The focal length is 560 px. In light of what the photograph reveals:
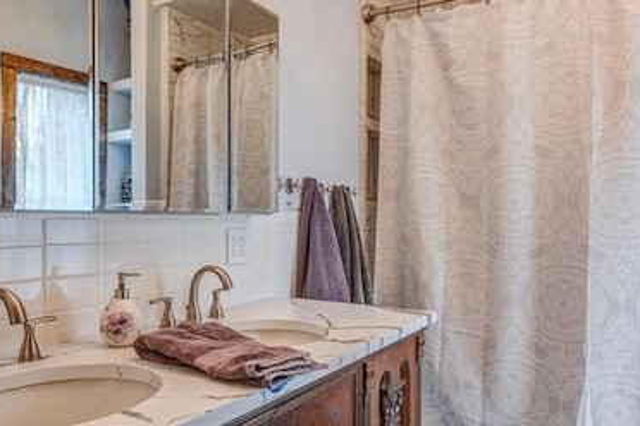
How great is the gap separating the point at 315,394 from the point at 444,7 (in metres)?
1.94

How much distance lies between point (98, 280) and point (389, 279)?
4.69 feet

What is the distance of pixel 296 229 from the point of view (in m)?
2.01

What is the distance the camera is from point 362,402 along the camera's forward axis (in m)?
1.23

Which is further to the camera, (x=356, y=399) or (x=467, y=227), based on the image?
(x=467, y=227)

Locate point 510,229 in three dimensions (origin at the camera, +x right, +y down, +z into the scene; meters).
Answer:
(0.69, 0.07, 2.22)

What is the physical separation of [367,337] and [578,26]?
59.6 inches

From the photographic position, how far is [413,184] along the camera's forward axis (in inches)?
93.2

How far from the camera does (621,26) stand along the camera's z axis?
6.94 ft

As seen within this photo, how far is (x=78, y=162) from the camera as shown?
1152mm

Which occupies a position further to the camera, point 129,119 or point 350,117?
point 350,117

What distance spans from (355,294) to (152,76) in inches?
44.6

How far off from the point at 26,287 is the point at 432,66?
1.83m

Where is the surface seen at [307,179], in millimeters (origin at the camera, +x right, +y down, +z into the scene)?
(-53, -116, 2008)

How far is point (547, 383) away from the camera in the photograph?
216 centimetres

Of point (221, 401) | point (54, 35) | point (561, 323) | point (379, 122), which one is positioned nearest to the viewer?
point (221, 401)

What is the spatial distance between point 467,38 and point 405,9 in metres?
0.29

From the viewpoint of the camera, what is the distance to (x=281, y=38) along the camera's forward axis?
1.93 metres

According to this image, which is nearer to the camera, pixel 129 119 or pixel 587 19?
pixel 129 119

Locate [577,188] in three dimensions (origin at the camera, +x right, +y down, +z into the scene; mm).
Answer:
(884, -82, 2146)

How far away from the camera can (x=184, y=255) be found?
1501 millimetres

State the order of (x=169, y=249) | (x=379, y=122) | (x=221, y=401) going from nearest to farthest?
1. (x=221, y=401)
2. (x=169, y=249)
3. (x=379, y=122)

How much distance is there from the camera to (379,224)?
2.45m
